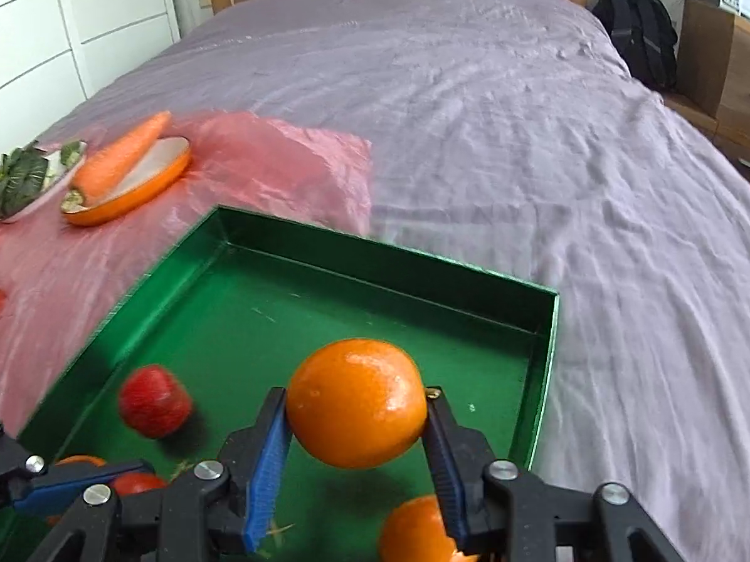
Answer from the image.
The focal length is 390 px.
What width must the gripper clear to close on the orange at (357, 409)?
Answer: 3.9 cm
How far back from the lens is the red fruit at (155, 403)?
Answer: 15.4 cm
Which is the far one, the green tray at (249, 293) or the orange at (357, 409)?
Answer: the green tray
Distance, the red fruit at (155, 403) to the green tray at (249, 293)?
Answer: 9.7 cm
